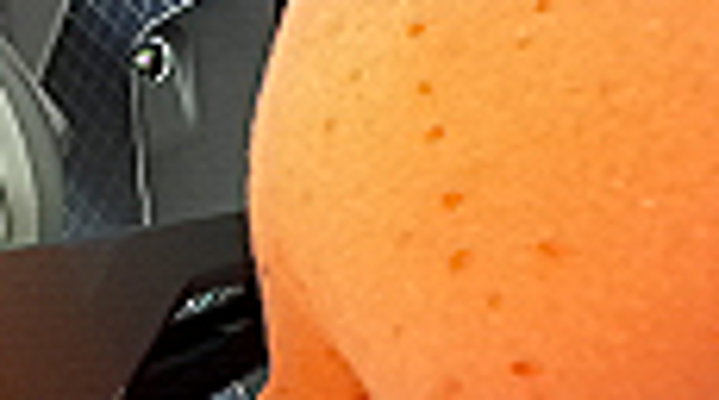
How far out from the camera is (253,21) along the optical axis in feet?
1.885

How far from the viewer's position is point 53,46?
3.802ft

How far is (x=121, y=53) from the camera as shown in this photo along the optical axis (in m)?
1.053

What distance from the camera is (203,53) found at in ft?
2.004

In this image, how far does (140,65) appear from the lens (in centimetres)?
63.7

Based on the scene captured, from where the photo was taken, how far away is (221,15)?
597 mm

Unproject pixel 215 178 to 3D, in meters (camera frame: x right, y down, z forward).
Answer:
(-0.156, -0.024, 0.597)

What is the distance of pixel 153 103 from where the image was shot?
2.136ft

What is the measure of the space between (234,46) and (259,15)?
4.4 centimetres

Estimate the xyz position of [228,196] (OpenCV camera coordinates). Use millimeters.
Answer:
(-140, -3, 586)

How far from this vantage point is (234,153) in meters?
0.585
